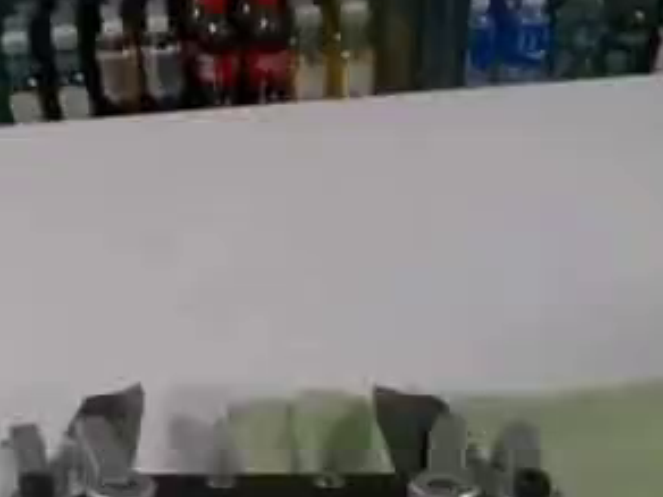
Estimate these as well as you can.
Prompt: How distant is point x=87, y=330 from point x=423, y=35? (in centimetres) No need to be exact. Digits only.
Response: 87

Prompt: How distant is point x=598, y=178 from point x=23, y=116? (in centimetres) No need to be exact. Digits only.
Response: 95

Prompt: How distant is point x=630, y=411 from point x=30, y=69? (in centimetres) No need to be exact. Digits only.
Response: 101

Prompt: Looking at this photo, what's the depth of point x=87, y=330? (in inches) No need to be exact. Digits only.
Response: 11

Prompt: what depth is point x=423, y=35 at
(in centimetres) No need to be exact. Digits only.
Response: 105

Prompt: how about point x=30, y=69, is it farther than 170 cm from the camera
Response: No

